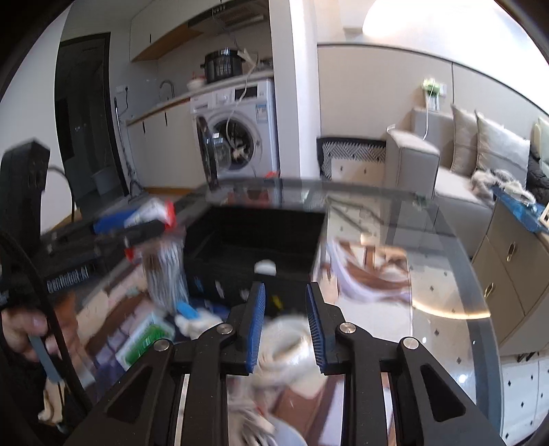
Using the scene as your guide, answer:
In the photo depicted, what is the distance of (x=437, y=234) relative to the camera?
1.075ft

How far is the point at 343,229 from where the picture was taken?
366 millimetres

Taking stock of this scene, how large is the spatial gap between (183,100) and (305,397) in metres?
1.768

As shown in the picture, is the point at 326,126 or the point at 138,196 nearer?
the point at 326,126

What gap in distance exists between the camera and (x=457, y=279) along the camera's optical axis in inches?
9.08

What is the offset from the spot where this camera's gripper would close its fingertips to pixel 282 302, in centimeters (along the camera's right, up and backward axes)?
(-0.3, -2.5, -6.4)

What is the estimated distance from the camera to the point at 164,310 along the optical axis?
22.9 cm

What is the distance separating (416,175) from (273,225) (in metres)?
0.755

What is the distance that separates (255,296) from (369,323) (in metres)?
0.159

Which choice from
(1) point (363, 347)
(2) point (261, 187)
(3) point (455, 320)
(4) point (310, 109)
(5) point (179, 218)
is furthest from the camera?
(4) point (310, 109)

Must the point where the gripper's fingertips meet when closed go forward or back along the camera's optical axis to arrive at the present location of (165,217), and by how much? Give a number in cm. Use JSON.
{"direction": "forward", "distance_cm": 2.9}

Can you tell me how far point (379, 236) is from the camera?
1.135 ft

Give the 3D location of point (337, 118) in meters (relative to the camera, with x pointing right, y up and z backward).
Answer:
(0.396, 0.905, -1.380)

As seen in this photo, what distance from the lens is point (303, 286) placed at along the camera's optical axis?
0.565ft

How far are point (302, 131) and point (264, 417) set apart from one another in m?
1.253

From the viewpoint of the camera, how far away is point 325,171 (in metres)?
1.636

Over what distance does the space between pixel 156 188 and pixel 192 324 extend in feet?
7.274

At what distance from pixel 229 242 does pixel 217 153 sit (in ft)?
2.892

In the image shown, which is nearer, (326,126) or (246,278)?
(246,278)

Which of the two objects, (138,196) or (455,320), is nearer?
(455,320)

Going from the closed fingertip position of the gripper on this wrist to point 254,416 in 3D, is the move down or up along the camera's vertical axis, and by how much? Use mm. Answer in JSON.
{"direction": "down", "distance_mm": 115}

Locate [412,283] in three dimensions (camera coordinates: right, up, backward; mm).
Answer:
(171, -61, -240)

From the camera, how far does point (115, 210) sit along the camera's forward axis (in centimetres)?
173.0

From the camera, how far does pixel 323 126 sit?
4.790ft

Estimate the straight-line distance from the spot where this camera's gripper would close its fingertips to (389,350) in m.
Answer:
0.075

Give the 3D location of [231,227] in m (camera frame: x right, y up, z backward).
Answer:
(-0.080, 0.015, -0.310)

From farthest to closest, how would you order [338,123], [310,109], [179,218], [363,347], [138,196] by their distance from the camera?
[138,196] > [338,123] > [310,109] > [179,218] > [363,347]
